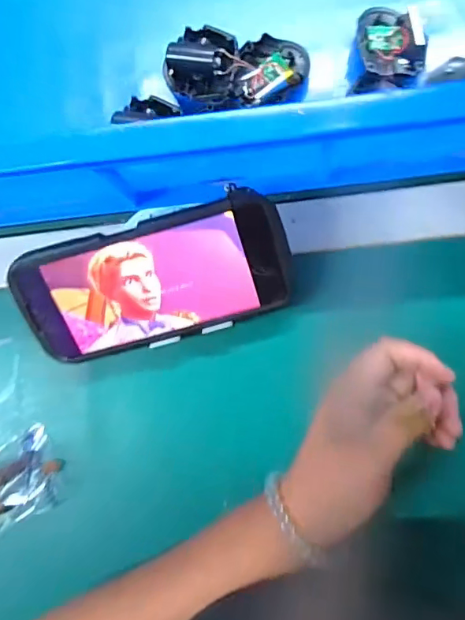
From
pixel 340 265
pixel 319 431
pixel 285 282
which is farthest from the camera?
pixel 340 265

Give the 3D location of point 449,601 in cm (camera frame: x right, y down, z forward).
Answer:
(12.7, 16.4, 29.9)

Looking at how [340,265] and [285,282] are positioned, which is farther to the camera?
[340,265]

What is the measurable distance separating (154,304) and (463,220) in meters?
0.226

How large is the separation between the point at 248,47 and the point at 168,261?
0.180 meters

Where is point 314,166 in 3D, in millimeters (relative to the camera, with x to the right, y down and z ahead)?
(57, -101, 322)

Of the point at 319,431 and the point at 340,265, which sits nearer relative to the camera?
the point at 319,431

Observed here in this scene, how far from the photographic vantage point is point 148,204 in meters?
0.365

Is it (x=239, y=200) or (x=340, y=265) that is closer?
(x=239, y=200)

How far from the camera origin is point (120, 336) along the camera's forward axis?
1.099ft

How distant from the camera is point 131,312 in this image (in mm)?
326

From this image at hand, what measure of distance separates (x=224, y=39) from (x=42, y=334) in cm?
24.6

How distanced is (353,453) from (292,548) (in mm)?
60

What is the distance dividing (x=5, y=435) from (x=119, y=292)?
144 millimetres

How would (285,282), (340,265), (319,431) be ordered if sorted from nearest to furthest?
(319,431), (285,282), (340,265)

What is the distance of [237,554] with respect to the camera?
28.8cm

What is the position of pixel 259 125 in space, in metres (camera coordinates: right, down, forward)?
(0.015, -0.100, 0.247)

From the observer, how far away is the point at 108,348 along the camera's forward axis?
13.41 inches

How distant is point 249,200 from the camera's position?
28.7cm

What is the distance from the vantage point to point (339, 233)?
1.152 feet

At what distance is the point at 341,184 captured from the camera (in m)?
0.343

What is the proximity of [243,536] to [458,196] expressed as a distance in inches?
10.61

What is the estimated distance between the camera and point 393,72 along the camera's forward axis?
12.84 inches
